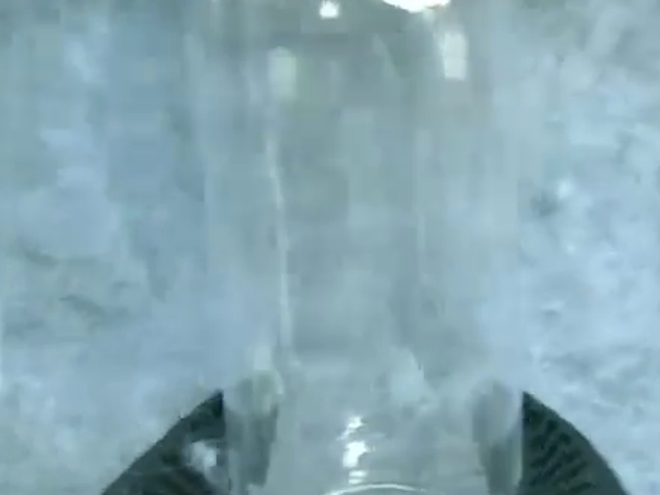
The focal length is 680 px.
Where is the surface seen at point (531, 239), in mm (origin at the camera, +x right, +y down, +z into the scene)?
(33, -1, 108)

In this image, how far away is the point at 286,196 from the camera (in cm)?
11.1

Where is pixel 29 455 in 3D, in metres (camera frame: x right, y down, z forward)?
(-0.055, 0.038, 0.127)

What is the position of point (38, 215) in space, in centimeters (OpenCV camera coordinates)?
(-4.8, -0.5, 11.6)

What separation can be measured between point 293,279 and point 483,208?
3.3cm

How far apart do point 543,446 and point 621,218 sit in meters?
0.038

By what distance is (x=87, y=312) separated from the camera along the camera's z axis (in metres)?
0.119

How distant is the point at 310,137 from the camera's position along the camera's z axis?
0.108 meters

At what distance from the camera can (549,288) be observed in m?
0.110

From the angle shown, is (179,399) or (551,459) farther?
(179,399)

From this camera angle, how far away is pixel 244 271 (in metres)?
0.115

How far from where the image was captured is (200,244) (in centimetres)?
11.4

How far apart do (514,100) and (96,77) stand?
2.56 inches

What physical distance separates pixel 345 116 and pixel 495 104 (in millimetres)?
23

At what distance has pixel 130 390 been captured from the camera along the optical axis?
0.399 ft

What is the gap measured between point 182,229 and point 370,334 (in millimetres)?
36

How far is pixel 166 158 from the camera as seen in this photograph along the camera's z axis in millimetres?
111

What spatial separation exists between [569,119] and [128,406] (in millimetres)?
89

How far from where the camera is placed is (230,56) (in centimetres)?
10.7
